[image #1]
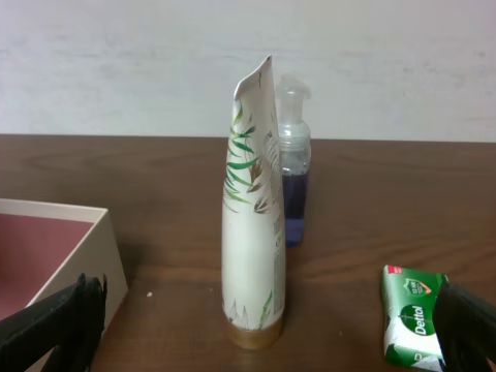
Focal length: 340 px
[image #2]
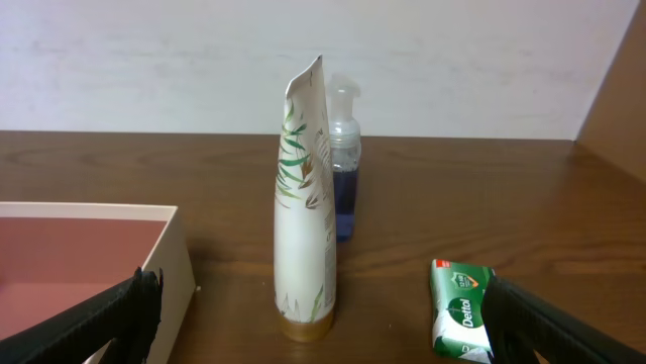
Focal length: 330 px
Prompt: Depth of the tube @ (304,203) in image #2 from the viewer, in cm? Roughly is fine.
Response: Approximately 20 cm.

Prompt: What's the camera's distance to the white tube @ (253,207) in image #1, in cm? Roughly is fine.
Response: Its depth is about 20 cm.

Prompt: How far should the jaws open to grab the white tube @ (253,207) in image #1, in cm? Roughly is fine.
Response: About 4 cm, judging by the image.

